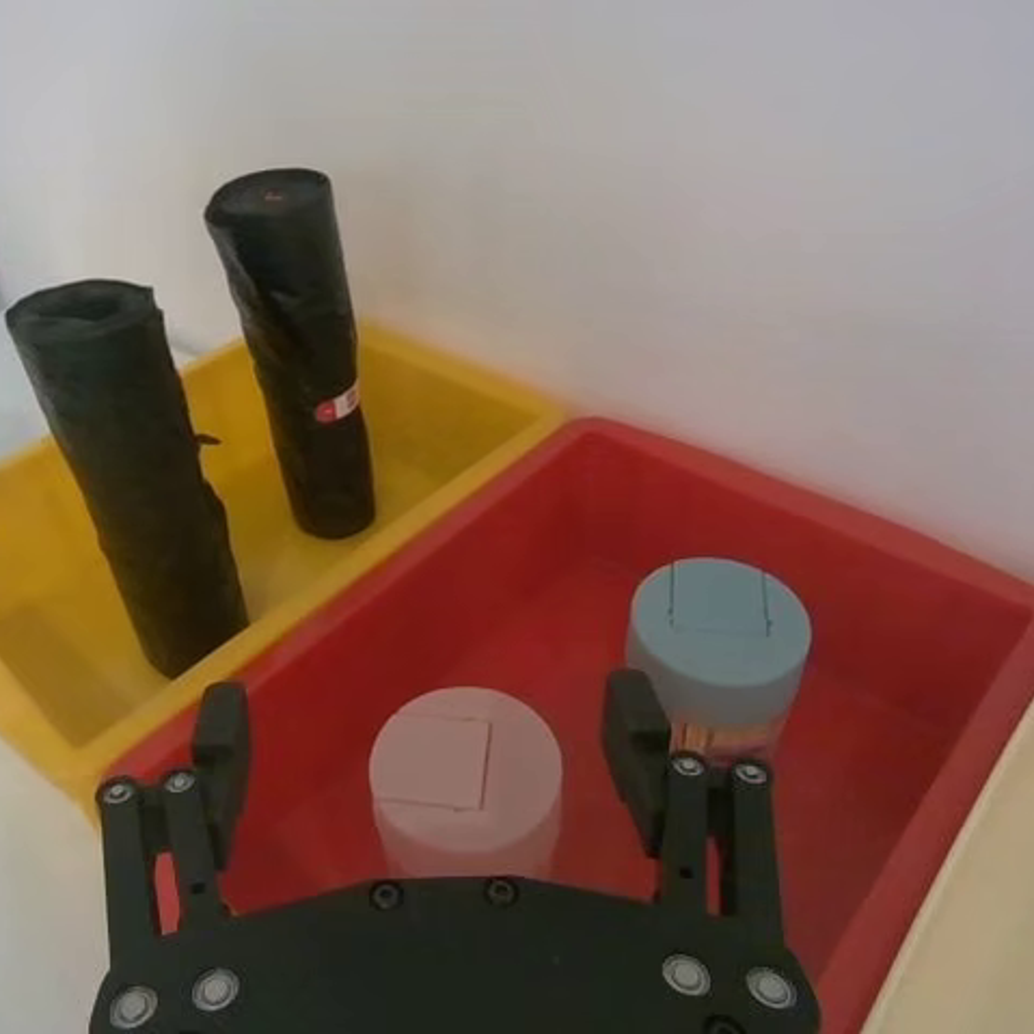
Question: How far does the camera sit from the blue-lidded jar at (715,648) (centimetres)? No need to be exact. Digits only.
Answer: 23

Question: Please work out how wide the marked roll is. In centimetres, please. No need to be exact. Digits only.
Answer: 4

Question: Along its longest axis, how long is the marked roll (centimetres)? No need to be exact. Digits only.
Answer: 16

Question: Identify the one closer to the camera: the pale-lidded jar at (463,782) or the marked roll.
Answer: pale-lidded jar

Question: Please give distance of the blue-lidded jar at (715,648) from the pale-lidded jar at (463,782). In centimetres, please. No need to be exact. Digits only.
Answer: 8

